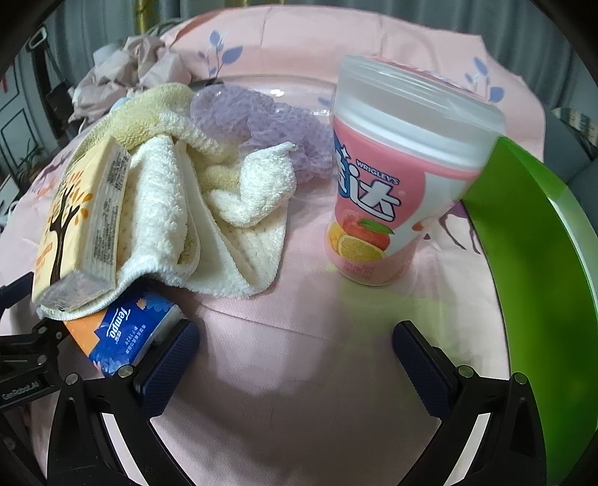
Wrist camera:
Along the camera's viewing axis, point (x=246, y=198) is 0.109 metres out.
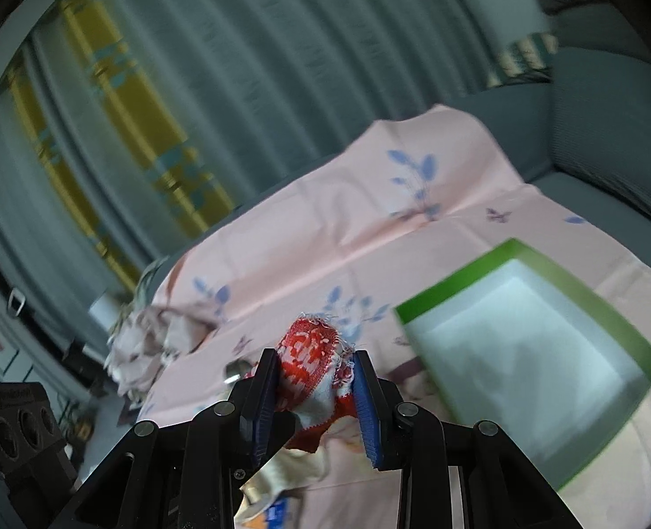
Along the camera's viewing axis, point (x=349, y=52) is 0.802 metres out.
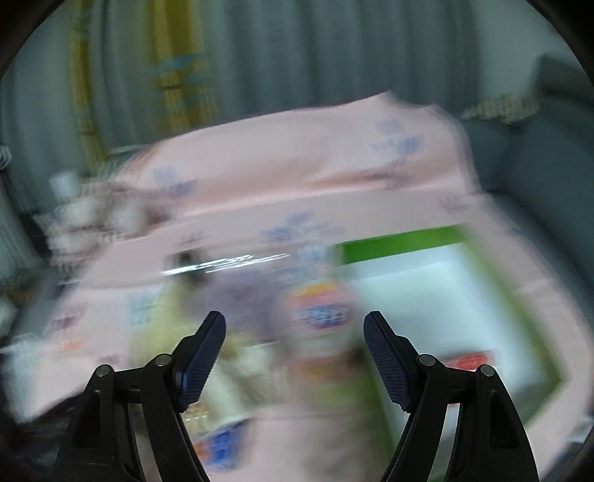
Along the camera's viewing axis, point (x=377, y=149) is 0.481 metres out.
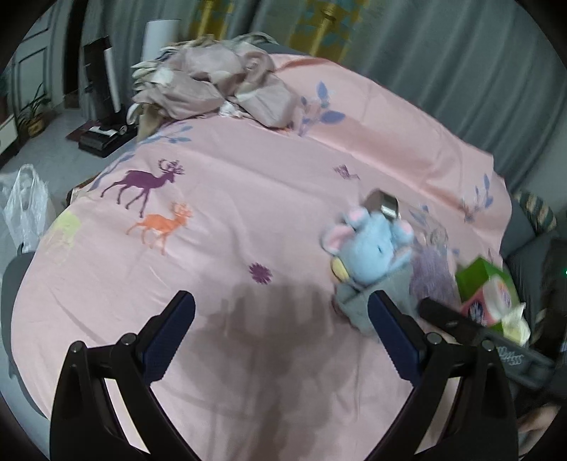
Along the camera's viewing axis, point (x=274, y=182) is 0.317 metres out.
